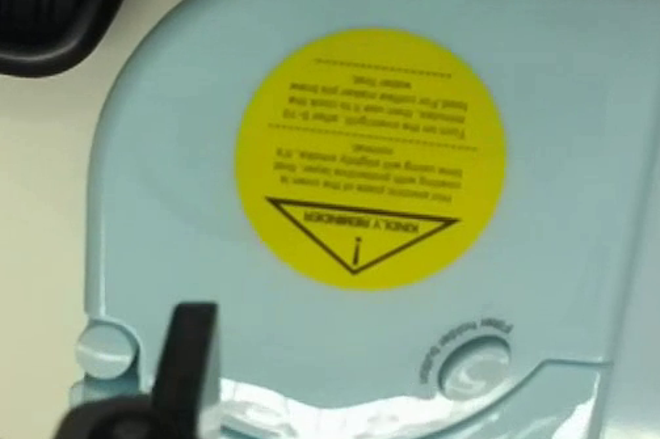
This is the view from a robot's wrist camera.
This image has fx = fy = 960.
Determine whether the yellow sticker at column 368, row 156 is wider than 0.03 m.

yes

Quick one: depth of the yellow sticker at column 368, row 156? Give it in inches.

Its depth is about 9.2 in.

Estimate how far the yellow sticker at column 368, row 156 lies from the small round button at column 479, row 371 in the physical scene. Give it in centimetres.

6.4 cm or so.

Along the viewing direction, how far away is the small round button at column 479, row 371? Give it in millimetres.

About 248 mm.

